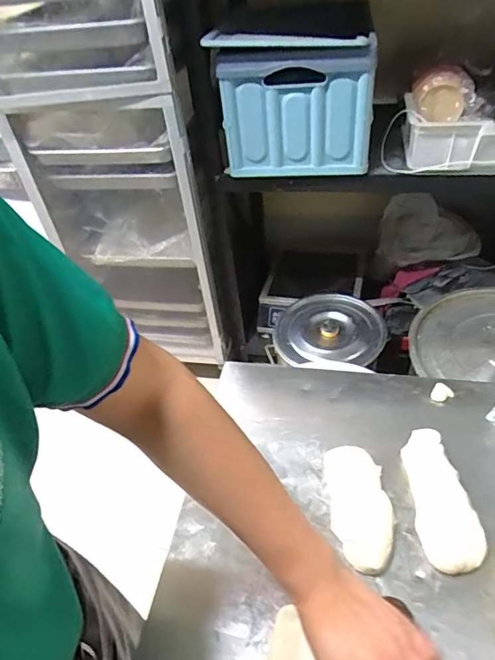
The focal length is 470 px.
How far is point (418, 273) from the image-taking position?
160.7 centimetres

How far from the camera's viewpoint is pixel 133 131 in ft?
3.890

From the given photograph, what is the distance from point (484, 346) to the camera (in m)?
1.188

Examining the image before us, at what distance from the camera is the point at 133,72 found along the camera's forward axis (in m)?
1.102

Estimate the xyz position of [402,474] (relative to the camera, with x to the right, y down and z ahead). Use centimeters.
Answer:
(18.0, 16.8, 54.3)

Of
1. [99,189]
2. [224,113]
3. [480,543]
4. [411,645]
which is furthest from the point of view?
[99,189]

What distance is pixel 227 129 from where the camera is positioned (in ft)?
4.018

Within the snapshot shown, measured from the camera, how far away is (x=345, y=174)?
1.203m

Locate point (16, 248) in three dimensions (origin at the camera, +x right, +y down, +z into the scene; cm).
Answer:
(-12.5, -4.4, 25.2)

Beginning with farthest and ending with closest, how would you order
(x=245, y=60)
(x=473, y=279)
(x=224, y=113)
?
(x=473, y=279)
(x=224, y=113)
(x=245, y=60)

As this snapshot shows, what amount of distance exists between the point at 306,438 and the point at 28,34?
46.71 inches

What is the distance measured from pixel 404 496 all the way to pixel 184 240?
3.363 ft

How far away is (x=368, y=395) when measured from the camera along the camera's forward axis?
639 millimetres

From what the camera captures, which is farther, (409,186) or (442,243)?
(442,243)

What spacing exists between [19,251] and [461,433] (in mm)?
544

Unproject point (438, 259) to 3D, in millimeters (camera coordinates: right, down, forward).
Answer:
(645, -236, 1572)

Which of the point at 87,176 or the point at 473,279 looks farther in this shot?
the point at 473,279

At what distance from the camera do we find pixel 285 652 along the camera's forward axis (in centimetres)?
42.9

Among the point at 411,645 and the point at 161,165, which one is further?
the point at 161,165

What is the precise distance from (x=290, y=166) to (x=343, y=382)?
75.7 centimetres

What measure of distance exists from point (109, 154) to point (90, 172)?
97mm

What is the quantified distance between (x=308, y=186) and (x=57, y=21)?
0.703 metres

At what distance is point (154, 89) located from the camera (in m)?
1.097
